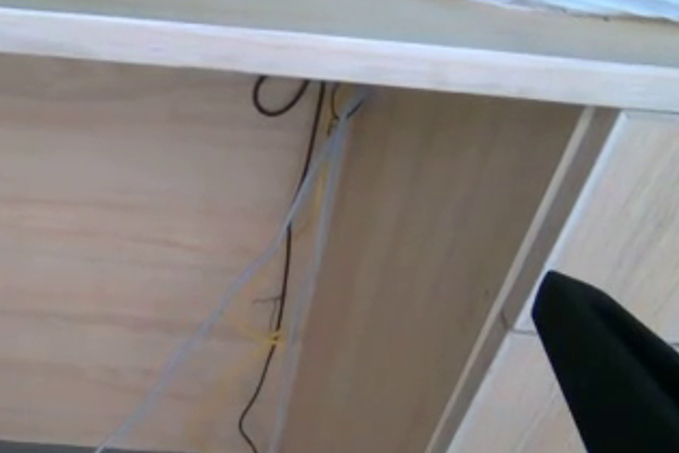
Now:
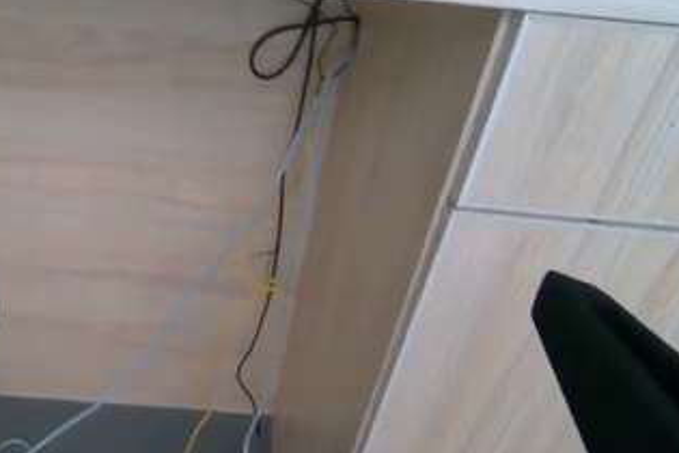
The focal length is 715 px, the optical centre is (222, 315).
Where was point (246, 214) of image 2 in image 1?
[250, 258]
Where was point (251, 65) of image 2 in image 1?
[254, 100]
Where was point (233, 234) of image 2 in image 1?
[236, 278]
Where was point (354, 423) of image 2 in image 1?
out of view
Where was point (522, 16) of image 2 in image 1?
[615, 113]
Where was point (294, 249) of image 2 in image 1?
[302, 295]
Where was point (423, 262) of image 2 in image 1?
[466, 382]
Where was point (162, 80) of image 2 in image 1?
[157, 116]
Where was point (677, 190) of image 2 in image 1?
out of view
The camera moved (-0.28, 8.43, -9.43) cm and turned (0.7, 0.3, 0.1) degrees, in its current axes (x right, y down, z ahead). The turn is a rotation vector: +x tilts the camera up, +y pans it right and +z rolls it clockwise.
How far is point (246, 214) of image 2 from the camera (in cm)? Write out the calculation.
Same point in image 1: (250, 258)
Lens distortion: small
With the camera's turn undone = (250, 258) rotated by (-0.7, -0.3, -0.1) degrees = (246, 267)
Parallax in y = 267 − 214 = 53 px
Pixels from centre = 267 − 315 = -48 px
Depth = (focal length × move down − pixels from centre × move ahead) / parallax = (715 × 8.43 − (-48) × (-9.43)) / 53 = (6027.45 − 452.64) / 53 = 5574.81 / 53 = 105.2 cm
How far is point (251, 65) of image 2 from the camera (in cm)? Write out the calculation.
Same point in image 1: (254, 100)
Lens distortion: small
With the camera's turn undone = (254, 100) rotated by (-0.7, -0.3, -0.1) degrees = (250, 109)
Parallax in y = 109 − 65 = 44 px
Pixels from centre = 109 − 315 = -206 px
Depth = (focal length × move down − pixels from centre × move ahead) / parallax = (715 × 8.43 − (-206) × (-9.43)) / 44 = (6027.45 − 1942.58) / 44 = 4084.87 / 44 = 92.8 cm
